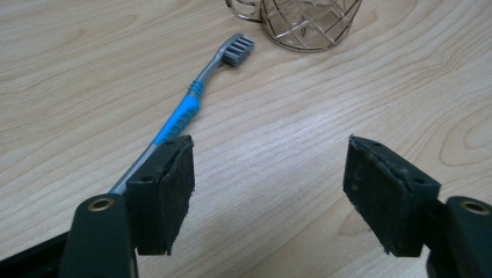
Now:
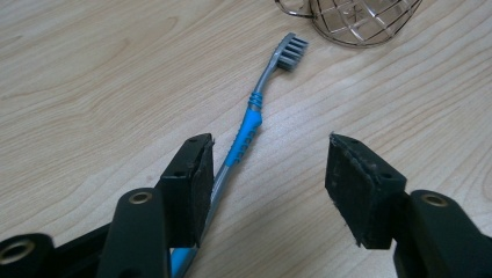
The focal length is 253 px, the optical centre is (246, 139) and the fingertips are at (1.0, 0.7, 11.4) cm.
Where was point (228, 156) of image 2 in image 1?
[157, 135]
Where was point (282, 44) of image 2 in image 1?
[229, 41]
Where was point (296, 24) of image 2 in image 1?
[248, 29]
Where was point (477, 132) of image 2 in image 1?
[403, 130]
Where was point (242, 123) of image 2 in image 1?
[177, 107]
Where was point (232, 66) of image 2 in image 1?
[181, 60]
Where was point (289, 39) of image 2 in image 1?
[236, 38]
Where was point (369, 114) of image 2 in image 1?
[306, 108]
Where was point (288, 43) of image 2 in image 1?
[234, 41]
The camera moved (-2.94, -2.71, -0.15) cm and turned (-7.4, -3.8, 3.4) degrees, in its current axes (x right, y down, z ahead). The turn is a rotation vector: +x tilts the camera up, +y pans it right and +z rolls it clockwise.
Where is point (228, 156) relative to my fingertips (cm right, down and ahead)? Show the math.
Same point in image 1: (157, 135)
Lens distortion: small
With the camera's turn undone = (157, 135) rotated by (7.4, 3.8, -3.4) degrees = (174, 107)
Parallax in x = 174 − 228 = -54 px
Pixels from centre = 174 − 246 = -72 px
Depth = (focal length × move right − pixels from centre × move ahead) / parallax = (253 × (-2.94) − (-72) × (-0.15)) / (-54) = (-743.82 − 10.8) / (-54) = -754.62 / (-54) = 14.0 cm
Right of the camera = (x − centre x) × depth / focal length = (228 − 246) × 14.0 / 253 = -1.0 cm
Down from the camera = (y − centre y) × depth / focal length = (156 − 139) × 14.0 / 253 = 0.9 cm
Offset = (right, down, depth) − fingertips = (-1.0, 0.9, 14.0) − (1.0, 0.7, 11.4) = (-2.0, 0.2, 2.6) cm
Between the fingers? no
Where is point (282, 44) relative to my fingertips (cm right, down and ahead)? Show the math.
Same point in image 1: (229, 41)
Lens distortion: small
With the camera's turn undone = (229, 41) rotated by (7.4, 3.8, -3.4) degrees = (238, 2)
Parallax in x = 238 − 282 = -44 px
Pixels from centre = 238 − 246 = -8 px
Depth = (focal length × move right − pixels from centre × move ahead) / parallax = (253 × (-2.94) − (-8) × (-0.15)) / (-44) = (-743.82 − 1.2) / (-44) = -745.02 / (-44) = 16.9 cm
Right of the camera = (x − centre x) × depth / focal length = (282 − 246) × 16.9 / 253 = 2.4 cm
Down from the camera = (y − centre y) × depth / focal length = (44 − 139) × 16.9 / 253 = -6.3 cm
Offset = (right, down, depth) − fingertips = (2.4, -6.3, 16.9) − (1.0, 0.7, 11.4) = (1.4, -7.0, 5.5) cm
Between the fingers? no
